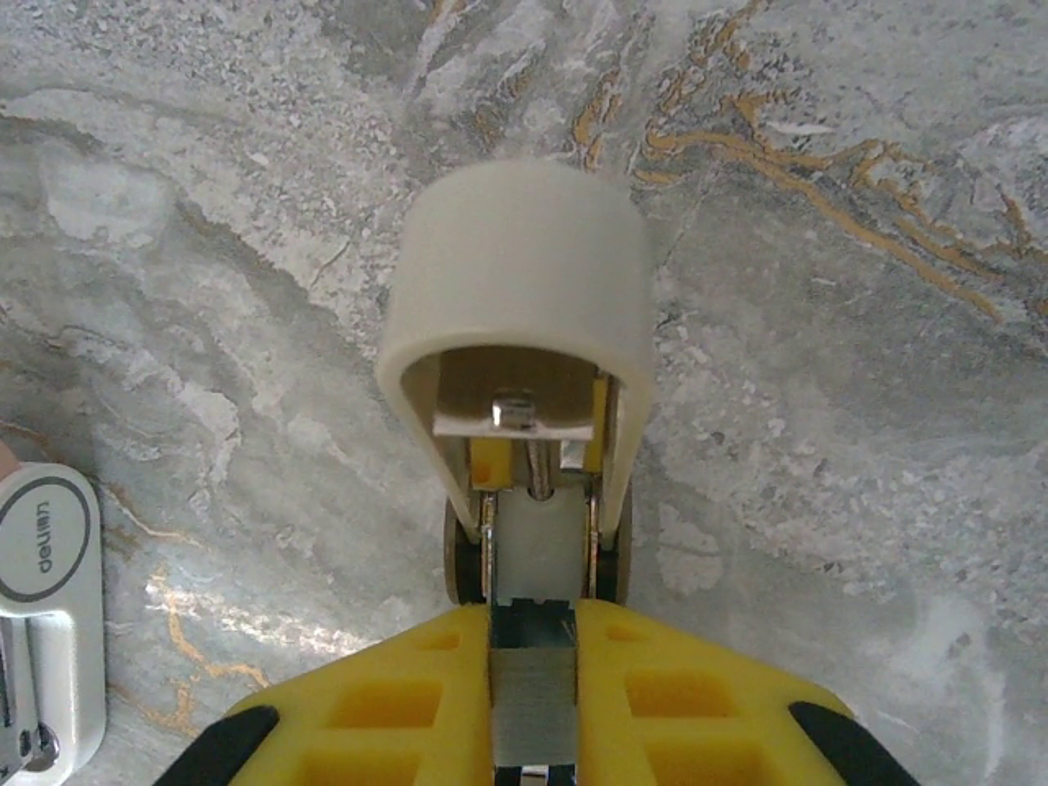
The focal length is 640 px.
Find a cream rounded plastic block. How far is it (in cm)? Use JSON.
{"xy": [521, 252], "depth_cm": 4.5}
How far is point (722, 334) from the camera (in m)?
0.111
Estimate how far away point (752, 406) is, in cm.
11.2
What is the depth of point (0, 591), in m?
0.102
